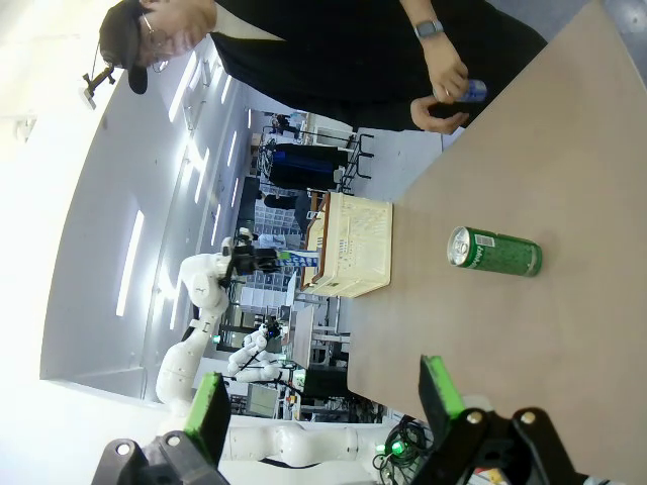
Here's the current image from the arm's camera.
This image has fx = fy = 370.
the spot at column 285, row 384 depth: 301 cm
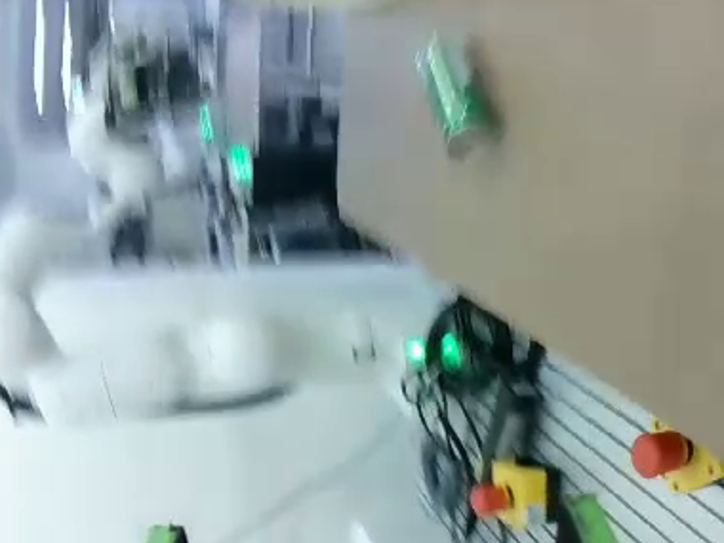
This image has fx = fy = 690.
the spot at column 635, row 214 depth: 47 cm
